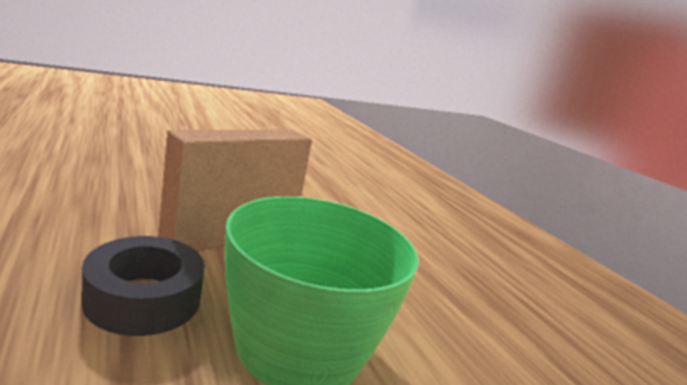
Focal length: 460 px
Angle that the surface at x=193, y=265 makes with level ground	0 deg
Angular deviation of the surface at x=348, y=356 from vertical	13 deg
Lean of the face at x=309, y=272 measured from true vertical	14 deg
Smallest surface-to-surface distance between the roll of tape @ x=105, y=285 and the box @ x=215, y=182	14 millimetres
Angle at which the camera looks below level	20 deg
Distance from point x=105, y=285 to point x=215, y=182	84 millimetres
